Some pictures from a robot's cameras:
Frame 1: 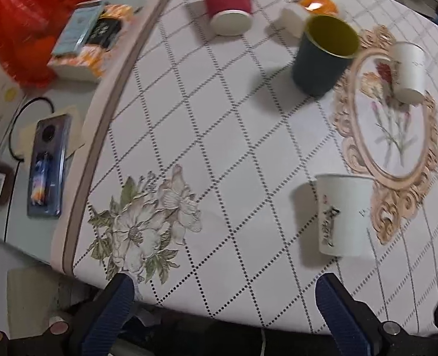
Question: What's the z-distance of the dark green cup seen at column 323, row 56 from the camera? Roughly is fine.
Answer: roughly 23cm

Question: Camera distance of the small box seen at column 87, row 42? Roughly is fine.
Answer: roughly 31cm

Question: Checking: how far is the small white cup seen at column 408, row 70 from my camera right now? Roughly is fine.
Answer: roughly 27cm

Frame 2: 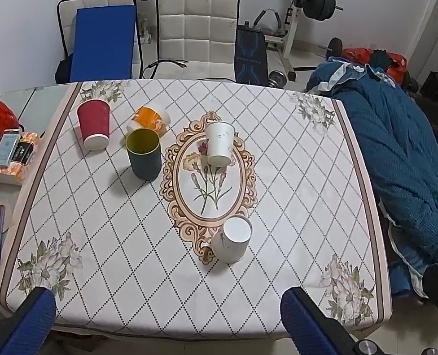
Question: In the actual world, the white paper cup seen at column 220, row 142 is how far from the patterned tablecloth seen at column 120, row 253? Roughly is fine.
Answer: roughly 31cm

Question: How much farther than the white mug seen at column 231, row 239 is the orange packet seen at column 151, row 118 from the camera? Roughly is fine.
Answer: roughly 16cm

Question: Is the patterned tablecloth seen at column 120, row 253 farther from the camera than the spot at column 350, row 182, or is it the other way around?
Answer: the spot at column 350, row 182

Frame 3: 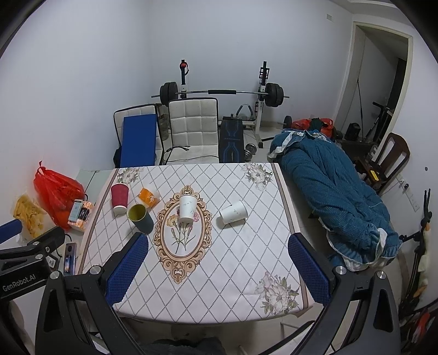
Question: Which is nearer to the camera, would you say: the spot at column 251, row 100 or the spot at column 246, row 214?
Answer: the spot at column 246, row 214

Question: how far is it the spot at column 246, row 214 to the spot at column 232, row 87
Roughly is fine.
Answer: roughly 200cm

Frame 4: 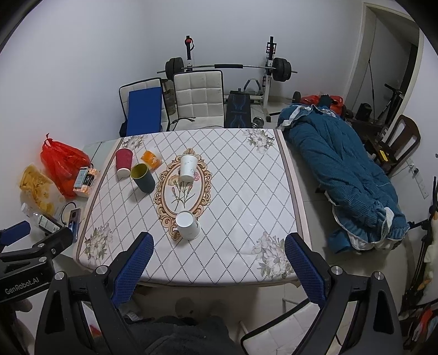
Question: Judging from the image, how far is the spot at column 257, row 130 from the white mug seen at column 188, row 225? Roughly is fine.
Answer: roughly 59cm

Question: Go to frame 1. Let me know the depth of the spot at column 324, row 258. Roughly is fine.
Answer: roughly 28cm

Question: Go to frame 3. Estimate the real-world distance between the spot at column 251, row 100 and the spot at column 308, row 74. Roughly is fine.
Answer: roughly 97cm

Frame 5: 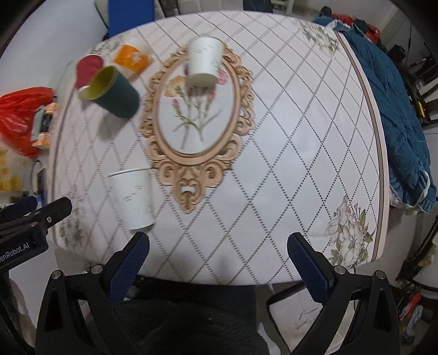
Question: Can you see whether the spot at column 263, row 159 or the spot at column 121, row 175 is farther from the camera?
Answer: the spot at column 263, row 159

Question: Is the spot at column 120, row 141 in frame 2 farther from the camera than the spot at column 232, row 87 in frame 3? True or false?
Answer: false

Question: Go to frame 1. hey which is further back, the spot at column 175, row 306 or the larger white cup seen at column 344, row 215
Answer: the spot at column 175, row 306

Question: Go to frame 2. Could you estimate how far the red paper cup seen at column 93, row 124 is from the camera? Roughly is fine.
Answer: roughly 58cm

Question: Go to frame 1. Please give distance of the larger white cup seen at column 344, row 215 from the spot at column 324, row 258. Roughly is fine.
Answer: roughly 8cm

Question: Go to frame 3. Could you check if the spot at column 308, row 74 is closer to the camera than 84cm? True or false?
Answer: false

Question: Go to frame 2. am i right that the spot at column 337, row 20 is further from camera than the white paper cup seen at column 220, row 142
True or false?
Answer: true

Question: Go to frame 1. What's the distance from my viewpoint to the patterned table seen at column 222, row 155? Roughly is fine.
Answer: roughly 31cm

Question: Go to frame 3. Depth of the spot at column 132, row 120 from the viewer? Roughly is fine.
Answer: roughly 116cm

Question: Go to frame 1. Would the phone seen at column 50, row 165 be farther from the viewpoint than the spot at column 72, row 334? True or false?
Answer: true

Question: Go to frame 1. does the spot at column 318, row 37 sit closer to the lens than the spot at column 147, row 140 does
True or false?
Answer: true

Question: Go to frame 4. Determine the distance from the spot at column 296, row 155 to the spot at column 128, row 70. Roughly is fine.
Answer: roughly 189cm

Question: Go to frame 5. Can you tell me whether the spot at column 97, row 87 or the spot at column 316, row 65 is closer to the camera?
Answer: the spot at column 97, row 87

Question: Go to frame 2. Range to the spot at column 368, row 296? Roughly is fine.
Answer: roughly 51cm

